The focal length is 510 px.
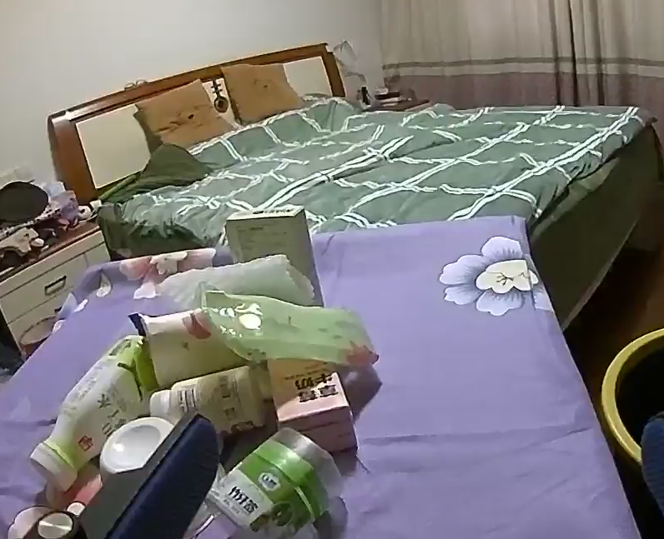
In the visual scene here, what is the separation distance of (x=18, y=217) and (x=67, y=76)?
79.9cm

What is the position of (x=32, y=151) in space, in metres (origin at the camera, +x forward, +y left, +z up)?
(2.177, 1.511, 0.570)

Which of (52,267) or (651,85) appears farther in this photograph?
(651,85)

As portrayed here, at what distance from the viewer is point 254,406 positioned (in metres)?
0.360

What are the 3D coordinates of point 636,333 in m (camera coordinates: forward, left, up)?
(1.530, -1.040, -0.224)

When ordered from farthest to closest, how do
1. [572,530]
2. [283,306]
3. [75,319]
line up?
[75,319] → [283,306] → [572,530]

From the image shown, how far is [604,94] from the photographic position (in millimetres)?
2655

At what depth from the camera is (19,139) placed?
6.960 feet

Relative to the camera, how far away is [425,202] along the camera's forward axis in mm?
1242

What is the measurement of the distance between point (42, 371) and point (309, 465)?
1.367ft

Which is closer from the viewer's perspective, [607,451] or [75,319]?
[607,451]

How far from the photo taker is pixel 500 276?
50.2cm

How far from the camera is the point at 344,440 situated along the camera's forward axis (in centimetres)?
33.8

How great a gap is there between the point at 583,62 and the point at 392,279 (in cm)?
287.6

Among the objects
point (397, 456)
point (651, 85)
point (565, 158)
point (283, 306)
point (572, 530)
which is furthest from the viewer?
point (651, 85)

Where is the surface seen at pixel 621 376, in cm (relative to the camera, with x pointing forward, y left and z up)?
(40.2, -25.8, -9.9)

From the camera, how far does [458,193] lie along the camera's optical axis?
4.127ft

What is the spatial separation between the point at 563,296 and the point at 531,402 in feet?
3.353

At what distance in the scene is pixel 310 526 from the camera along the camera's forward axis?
285 mm

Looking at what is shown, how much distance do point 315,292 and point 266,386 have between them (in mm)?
148

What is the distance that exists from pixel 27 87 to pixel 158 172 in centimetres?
87.6

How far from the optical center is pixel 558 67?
281.7cm

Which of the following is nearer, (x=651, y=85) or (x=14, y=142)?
(x=14, y=142)
